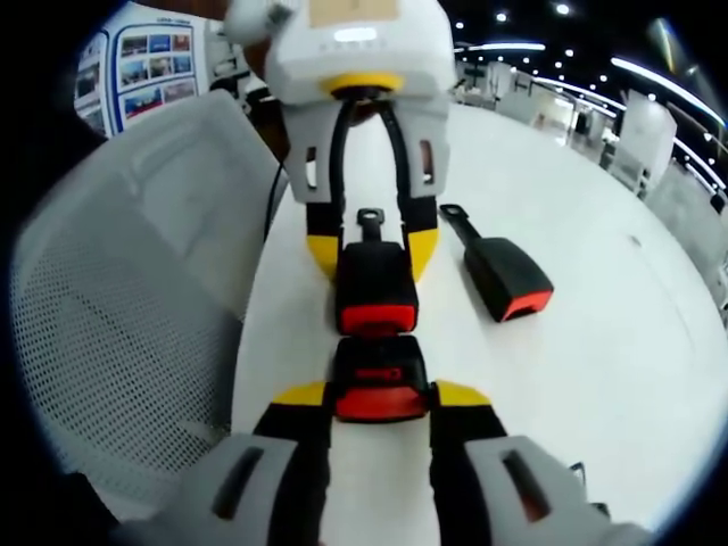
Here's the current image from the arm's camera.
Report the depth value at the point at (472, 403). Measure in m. I'd say 0.081 meters.
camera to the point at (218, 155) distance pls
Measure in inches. Close to 8.0 inches.
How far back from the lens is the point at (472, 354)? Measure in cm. Around 14.4 centimeters.
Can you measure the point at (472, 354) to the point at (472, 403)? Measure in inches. ~2.7 inches
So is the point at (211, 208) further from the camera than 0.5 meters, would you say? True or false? False
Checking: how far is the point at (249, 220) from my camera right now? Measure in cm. Somewhere near 25.0 centimeters.
